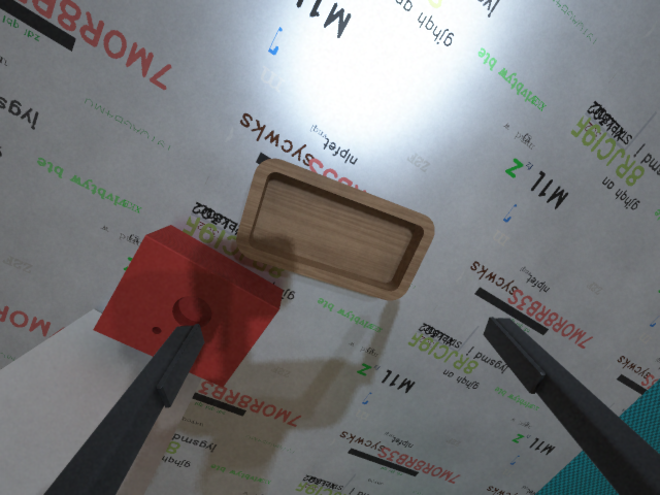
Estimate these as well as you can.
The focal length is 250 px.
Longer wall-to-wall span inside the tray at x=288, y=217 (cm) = 8.8
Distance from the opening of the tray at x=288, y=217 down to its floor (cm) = 1.1
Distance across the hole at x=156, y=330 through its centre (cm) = 0.5
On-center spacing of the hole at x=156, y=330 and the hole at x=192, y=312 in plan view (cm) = 2.2
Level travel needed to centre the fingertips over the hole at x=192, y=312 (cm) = 7.7
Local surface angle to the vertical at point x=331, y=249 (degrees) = 90
